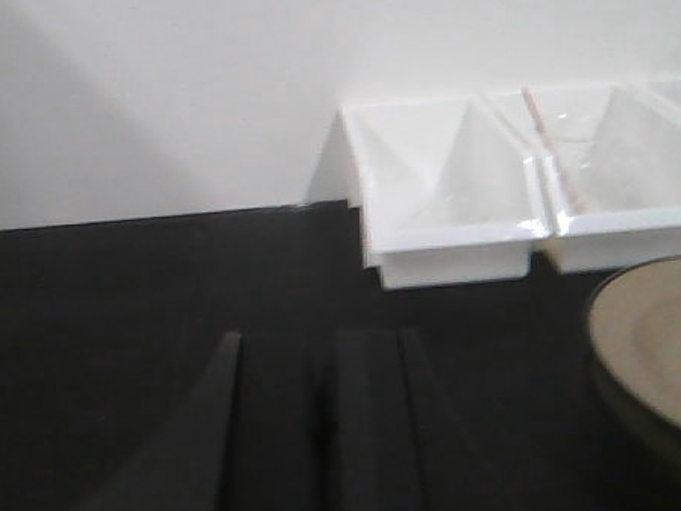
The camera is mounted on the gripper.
Find how much deeper the spot at pixel 226,38 is than the spot at pixel 272,411 in this image. [millimetres]
It's 670 mm deeper.
nearer the camera? the spot at pixel 166,294 or the spot at pixel 99,401
That's the spot at pixel 99,401.
Find the distance between the spot at pixel 99,401 and the spot at pixel 555,35. [millimetres]
Approximately 584 mm.
How far off is the spot at pixel 443,176 from whoever took this picture in millimetres?
Maybe 845 mm.
Estimate the distance from the camera to the spot at pixel 123,329. [millimetres]
I'd estimate 656 mm.
What's the z-distance of the spot at pixel 555,35 from the camera in millimetres?
I'd estimate 800 mm.
